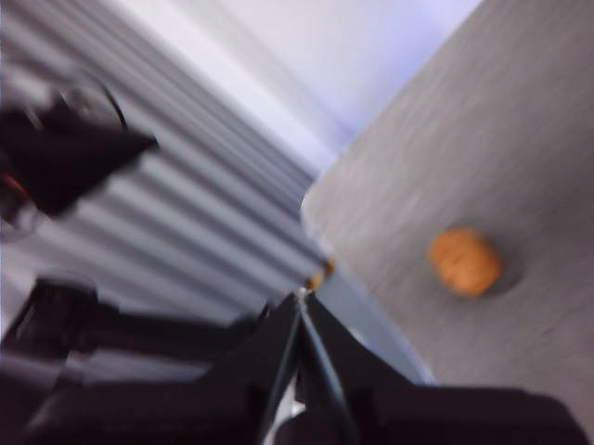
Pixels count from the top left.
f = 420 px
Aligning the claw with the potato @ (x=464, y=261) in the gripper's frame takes 17cm right and 13cm down.
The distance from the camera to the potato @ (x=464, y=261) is 45cm.
